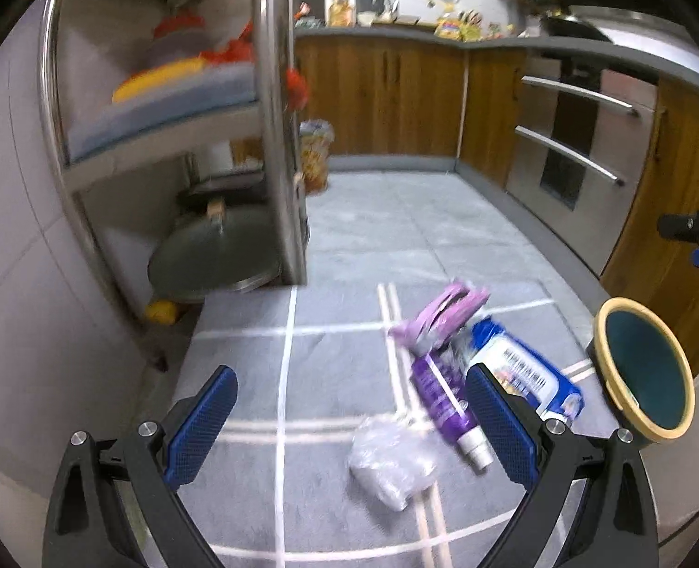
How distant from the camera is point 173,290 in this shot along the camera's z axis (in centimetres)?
38.6

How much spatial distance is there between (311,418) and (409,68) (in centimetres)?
147.3

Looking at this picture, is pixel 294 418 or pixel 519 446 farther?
pixel 294 418

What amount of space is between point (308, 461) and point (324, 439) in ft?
0.087

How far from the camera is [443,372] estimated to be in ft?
0.830

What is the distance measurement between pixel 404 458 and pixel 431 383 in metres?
0.087

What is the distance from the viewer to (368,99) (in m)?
1.171

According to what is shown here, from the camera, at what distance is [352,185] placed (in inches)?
50.88

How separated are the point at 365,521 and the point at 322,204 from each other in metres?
1.091

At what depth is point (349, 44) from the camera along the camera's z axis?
97.3cm

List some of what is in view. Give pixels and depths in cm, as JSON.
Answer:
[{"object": "grey mat", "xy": [333, 357], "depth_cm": 30.0}, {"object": "pot lid", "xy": [218, 255], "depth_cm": 45.3}]

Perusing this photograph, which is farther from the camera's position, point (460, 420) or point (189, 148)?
point (189, 148)

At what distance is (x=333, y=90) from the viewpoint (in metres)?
1.127

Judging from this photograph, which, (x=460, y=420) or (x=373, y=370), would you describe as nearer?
(x=460, y=420)

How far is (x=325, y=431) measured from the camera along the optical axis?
234 mm

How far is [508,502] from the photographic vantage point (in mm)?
165

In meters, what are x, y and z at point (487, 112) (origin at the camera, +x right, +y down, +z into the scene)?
(0.632, -0.789, 1.022)

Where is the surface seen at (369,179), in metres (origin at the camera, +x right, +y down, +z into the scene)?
(0.098, -0.524, 1.359)
